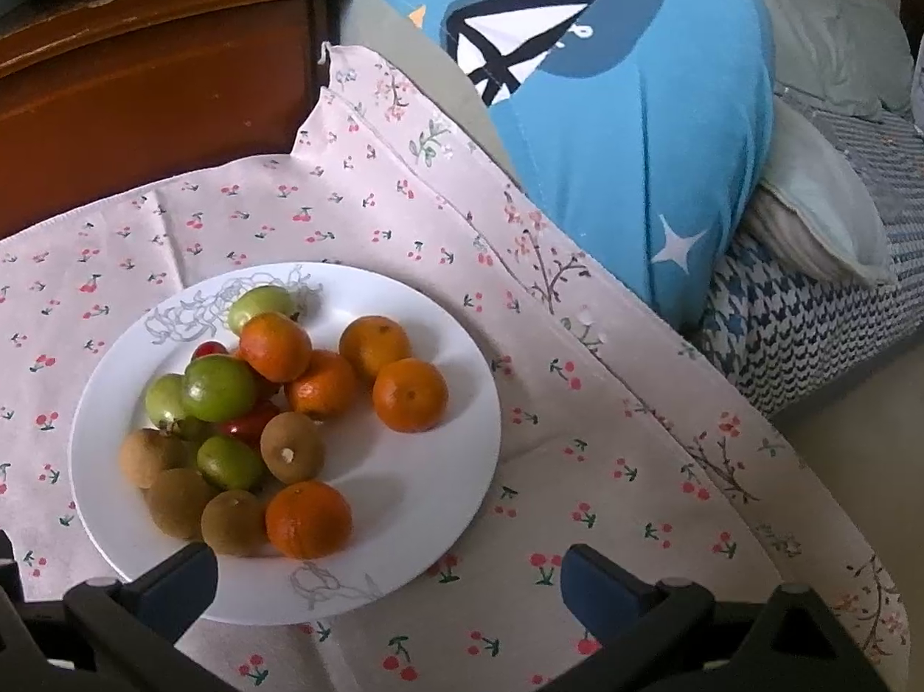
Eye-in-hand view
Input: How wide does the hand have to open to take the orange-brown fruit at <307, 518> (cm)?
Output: Somewhere near 3.4 cm.
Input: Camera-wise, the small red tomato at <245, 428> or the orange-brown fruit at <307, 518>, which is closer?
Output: Closer: the orange-brown fruit
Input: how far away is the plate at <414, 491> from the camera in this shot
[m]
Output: Estimated at 0.235 m.
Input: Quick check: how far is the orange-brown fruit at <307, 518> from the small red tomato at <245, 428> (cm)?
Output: roughly 5.9 cm
